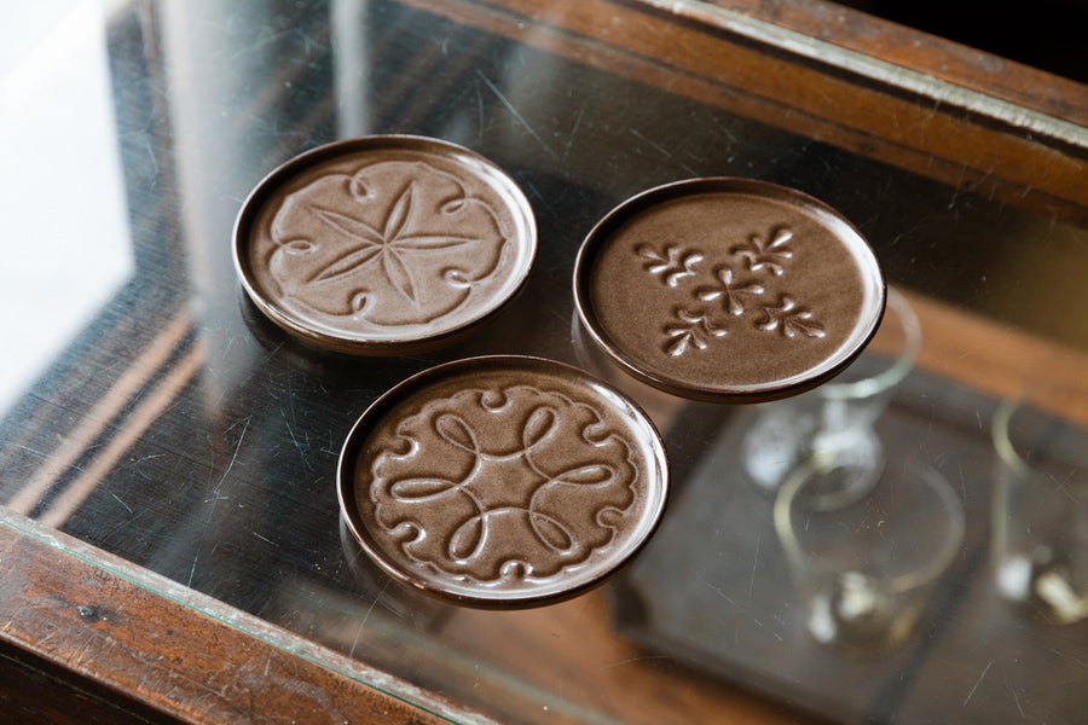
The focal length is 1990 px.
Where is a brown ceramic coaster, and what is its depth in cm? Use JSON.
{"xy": [502, 481], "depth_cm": 66.7}
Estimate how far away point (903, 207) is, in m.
0.777
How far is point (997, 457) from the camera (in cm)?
69.1
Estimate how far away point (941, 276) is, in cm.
75.3
